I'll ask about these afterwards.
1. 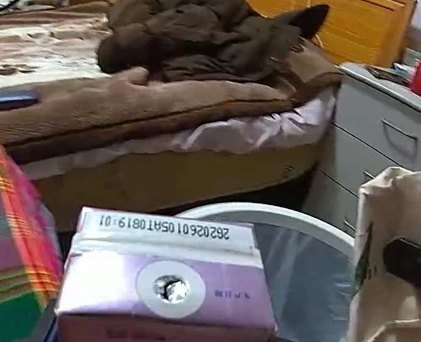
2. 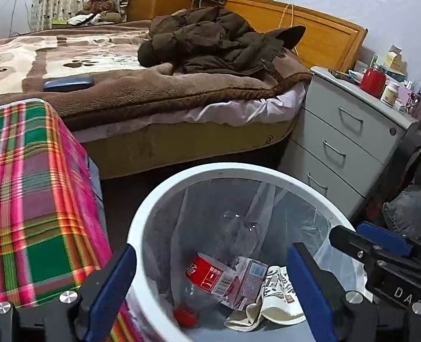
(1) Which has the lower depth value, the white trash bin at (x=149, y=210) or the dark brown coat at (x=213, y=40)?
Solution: The white trash bin.
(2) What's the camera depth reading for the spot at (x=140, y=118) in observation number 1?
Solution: 67.0 cm.
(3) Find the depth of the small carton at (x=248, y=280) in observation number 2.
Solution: 29.1 cm.
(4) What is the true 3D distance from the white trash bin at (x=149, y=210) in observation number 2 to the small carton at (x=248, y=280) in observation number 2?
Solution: 16.4 cm.
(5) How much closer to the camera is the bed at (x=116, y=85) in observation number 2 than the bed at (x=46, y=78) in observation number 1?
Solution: 24.5 cm.
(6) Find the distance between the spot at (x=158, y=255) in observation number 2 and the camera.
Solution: 26.4 cm.
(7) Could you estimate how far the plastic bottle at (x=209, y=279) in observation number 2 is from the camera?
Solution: 26.4 cm.
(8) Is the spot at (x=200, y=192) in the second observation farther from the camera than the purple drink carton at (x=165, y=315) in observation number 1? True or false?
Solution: True.
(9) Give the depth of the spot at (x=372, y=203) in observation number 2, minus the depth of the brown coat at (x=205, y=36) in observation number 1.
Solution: -26.8 cm.
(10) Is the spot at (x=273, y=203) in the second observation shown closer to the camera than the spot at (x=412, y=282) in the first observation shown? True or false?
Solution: False.
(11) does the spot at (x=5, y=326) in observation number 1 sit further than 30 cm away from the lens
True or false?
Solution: False.
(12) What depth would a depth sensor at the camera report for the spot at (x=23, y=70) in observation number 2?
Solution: 63.8 cm.
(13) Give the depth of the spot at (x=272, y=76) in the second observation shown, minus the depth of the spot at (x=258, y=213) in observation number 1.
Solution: 47.9 cm.
